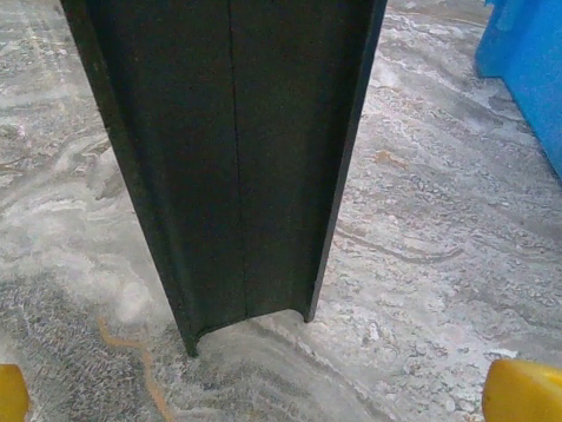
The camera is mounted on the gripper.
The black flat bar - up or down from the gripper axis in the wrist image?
Up.
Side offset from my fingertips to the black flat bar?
Left: 0.4 cm.
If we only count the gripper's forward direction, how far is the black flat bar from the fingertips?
Around 1.1 cm.
